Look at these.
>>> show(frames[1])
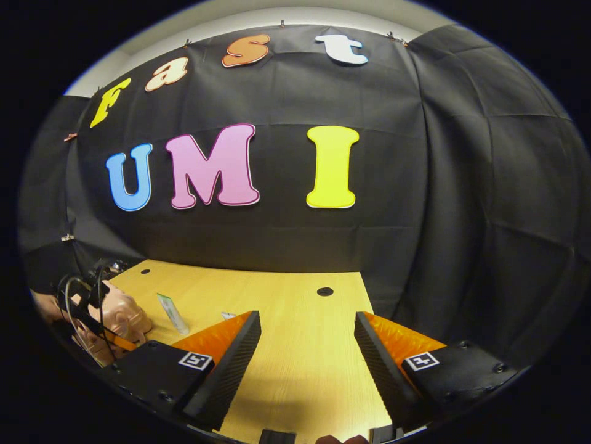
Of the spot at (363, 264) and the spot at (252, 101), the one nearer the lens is the spot at (252, 101).
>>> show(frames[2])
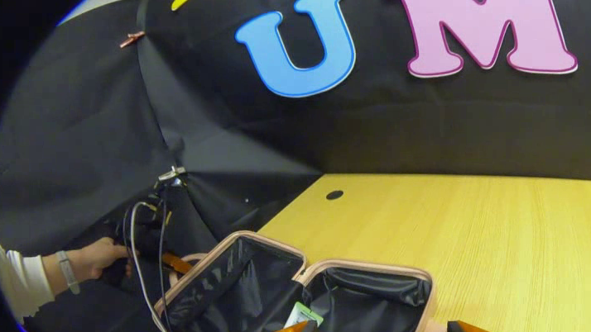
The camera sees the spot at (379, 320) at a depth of 12 inches.
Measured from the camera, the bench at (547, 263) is 11 inches away.
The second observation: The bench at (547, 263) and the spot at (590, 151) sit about 13 inches from each other.
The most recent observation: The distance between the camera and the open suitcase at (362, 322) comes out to 13 inches.
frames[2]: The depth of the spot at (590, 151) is 12 inches.
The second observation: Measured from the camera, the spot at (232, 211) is 35 inches away.
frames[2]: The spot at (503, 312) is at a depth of 9 inches.
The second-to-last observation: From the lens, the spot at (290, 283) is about 26 inches away.
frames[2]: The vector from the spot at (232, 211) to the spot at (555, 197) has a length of 38 inches.
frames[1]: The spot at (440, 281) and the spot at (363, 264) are 13 inches apart.
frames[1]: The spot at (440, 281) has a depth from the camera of 22 inches.
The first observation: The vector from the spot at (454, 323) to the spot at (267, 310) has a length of 29 inches.
